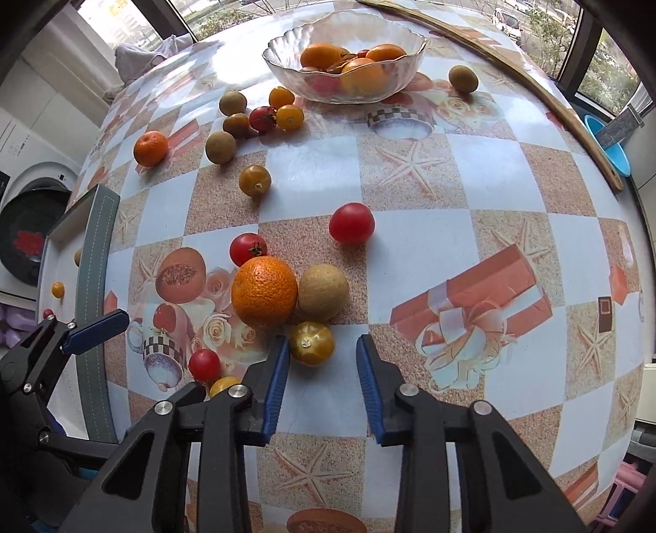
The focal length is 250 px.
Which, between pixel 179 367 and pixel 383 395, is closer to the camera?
pixel 383 395

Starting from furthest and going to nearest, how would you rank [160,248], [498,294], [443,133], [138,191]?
[138,191] → [160,248] → [443,133] → [498,294]

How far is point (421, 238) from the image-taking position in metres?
0.132

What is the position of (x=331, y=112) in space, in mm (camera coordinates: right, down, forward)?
(8, -131, 165)

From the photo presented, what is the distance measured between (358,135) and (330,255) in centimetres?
9.1

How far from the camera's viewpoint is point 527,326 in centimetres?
10.8

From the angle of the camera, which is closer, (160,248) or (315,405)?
(315,405)

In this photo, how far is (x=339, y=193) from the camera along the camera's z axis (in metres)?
0.149

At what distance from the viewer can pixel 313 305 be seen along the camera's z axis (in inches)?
4.58

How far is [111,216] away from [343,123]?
252 mm

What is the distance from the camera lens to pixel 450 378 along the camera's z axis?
0.113 metres

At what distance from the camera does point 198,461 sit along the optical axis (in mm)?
130

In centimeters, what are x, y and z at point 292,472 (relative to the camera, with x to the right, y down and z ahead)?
(-1.8, 11.5, 11.8)

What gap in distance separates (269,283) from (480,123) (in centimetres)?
19.4

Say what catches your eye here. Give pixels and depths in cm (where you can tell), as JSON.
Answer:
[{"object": "tabletop", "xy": [451, 172], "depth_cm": 13.6}, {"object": "washing machine", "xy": [24, 242]}, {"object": "blue basin", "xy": [618, 159]}]

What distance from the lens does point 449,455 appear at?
0.337 ft

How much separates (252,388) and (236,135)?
0.609ft

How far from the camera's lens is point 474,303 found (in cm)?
11.9
